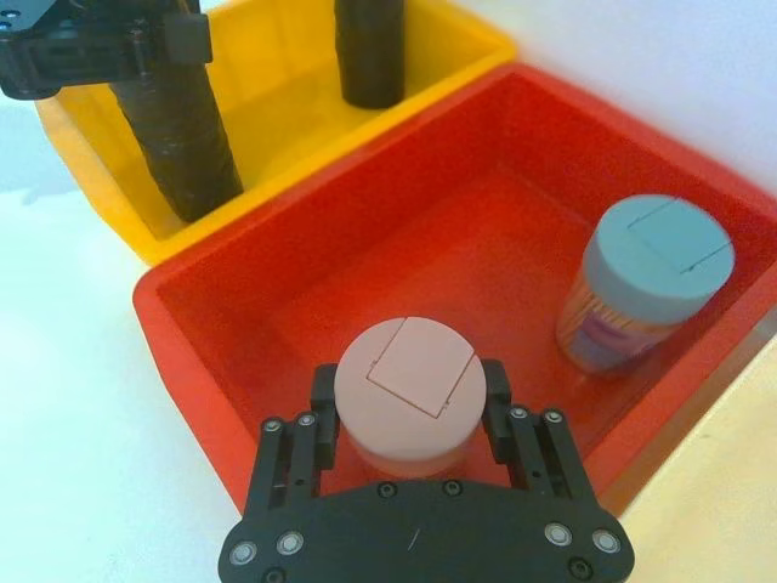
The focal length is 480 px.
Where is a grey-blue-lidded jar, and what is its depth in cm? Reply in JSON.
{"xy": [659, 255], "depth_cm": 17.6}
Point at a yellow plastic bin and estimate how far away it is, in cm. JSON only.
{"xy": [289, 124], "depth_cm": 35.5}
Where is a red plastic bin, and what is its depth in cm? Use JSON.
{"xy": [457, 221], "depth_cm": 29.7}
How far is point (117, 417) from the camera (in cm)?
24.7
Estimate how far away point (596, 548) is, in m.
0.10
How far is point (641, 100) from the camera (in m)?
0.25
